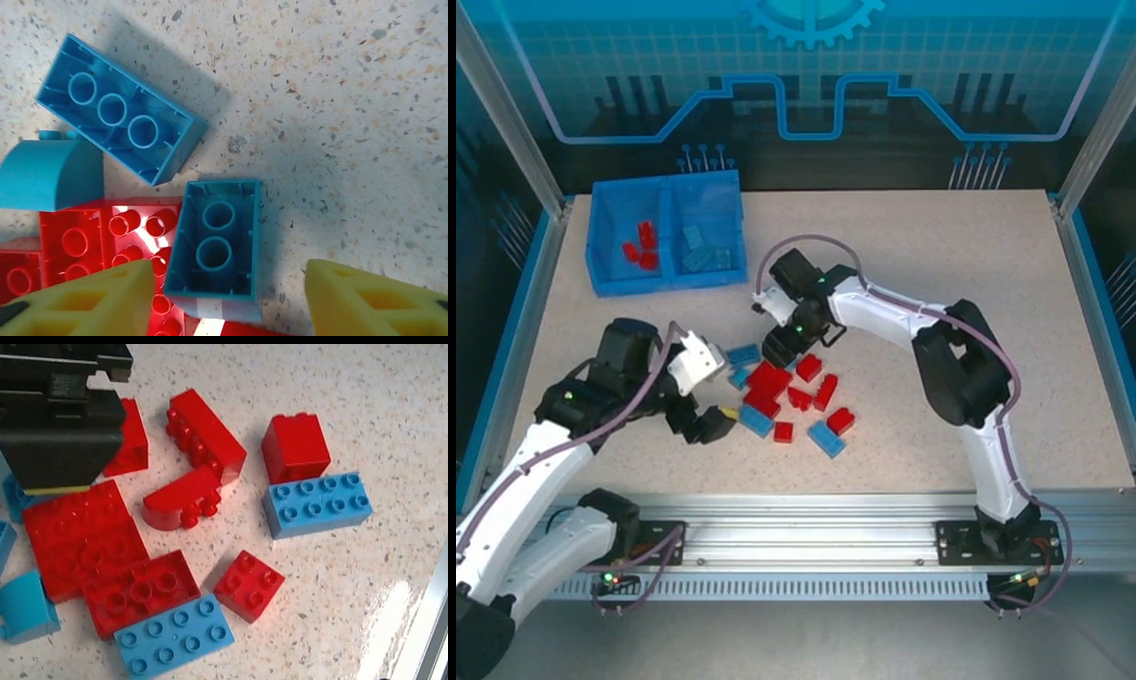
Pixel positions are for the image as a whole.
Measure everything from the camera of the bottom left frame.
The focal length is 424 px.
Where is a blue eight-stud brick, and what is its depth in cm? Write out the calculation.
Position in the image: (173, 639)
Opposite edges: (121, 660), (224, 617)
Size in the image = sqrt((224 - 121)^2 + (660 - 617)^2) = 112 px
Physical size: about 6.4 cm
Depth = focal length * physical size / size in the image = 424 * 6.4 / 112 = 24.2 cm
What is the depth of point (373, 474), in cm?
30.5
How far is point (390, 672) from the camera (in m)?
0.256
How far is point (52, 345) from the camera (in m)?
0.171
